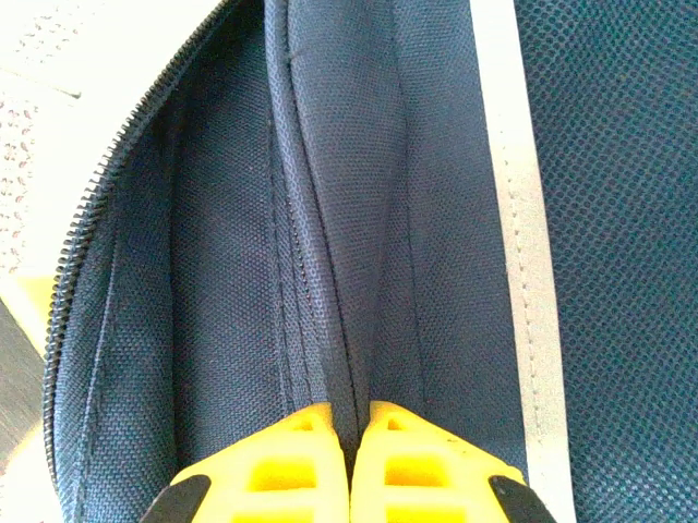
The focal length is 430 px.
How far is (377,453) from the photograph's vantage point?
0.228 feet

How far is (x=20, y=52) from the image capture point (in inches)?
26.55

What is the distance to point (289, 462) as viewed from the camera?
0.233ft

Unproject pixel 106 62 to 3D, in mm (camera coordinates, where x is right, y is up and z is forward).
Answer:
(-384, 323, 672)

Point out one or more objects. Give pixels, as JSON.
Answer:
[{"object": "zipper", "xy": [75, 242]}]

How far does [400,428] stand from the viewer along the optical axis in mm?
80

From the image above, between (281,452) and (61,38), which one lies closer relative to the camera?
(281,452)

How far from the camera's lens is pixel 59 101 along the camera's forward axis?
76.2 centimetres

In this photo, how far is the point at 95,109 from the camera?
2.247 feet

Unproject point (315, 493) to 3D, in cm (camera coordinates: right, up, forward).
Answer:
(-0.5, -3.2, 6.0)

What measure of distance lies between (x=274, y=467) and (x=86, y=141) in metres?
0.785

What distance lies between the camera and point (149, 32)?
0.596m

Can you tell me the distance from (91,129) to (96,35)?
5.64 inches

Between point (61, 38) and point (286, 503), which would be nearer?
point (286, 503)

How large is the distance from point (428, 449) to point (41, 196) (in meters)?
0.862

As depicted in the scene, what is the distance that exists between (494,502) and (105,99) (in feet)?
2.584

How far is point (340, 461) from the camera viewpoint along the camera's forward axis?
6.8 cm
